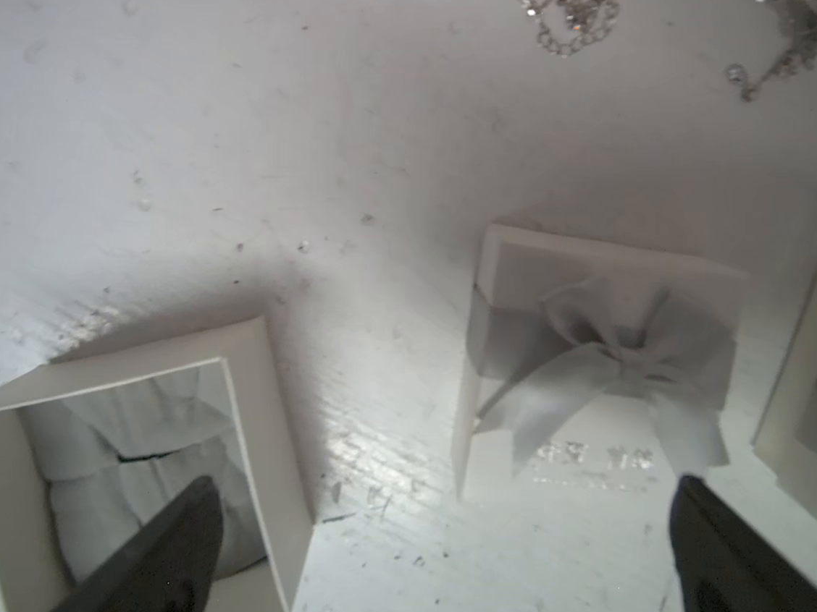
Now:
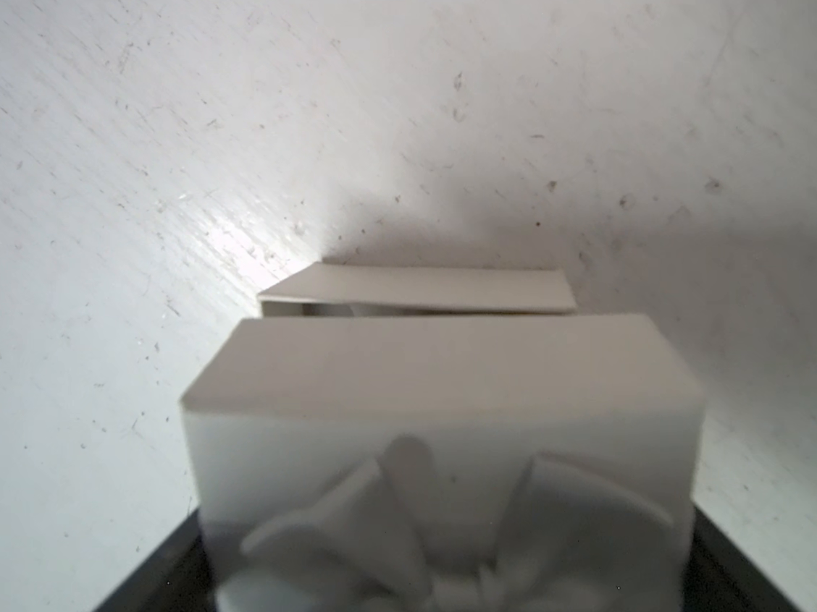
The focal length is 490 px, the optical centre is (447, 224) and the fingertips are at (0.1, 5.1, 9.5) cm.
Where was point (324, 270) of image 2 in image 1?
[45, 372]
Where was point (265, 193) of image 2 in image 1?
out of view
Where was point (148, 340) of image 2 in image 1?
out of view
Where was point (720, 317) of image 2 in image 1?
[398, 321]
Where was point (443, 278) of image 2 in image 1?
[155, 350]
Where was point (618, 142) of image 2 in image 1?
[284, 200]
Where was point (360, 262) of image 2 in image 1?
[85, 355]
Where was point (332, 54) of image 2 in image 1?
[12, 175]
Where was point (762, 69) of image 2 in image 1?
[378, 122]
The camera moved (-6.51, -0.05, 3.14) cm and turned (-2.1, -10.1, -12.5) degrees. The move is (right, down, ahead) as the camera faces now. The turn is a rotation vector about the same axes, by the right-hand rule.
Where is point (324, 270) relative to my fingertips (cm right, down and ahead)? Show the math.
Match in image 1: (45, 372)
Lens distortion: small
Without the rotation = (45, 372) rotated by (2.1, 10.1, 12.5) degrees = (157, 266)
Shift in x = 157 - 324 = -167 px
Pixels from centre = 157 - 447 = -290 px
Depth = (focal length * move right - pixels from centre * move ahead) / shift = (490 * (-6.51) - (-290) * 3.14) / (-167) = (-3189.9 - (-910.6)) / (-167) = -2279.3 / (-167) = 13.6 cm
Right of the camera = (x - centre x) * depth / focal length = (324 - 447) * 13.6 / 490 = -3.4 cm
Down from the camera = (y - centre y) * depth / focal length = (270 - 224) * 13.6 / 490 = 1.3 cm
From the fingertips = (right, down, depth) - fingertips = (-3.4, 1.3, 13.6) - (0.1, 5.1, 9.5) = (-3.5, -3.8, 4.1) cm
Between the fingers? no
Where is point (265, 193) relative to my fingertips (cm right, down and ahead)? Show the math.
Match in image 1: out of view, so can't triangulate
Depth by eye ≈ 14.2 cm
Right of the camera = (x - centre x) * depth / focal length = (265 - 447) * 14.2 / 490 = -5.3 cm
Down from the camera = (y - centre y) * depth / focal length = (193 - 224) * 14.2 / 490 = -0.9 cm
From the fingertips = (right, down, depth) - fingertips = (-5.3, -0.9, 14.2) - (0.1, 5.1, 9.5) = (-5.4, -6.0, 4.7) cm
Between the fingers? no
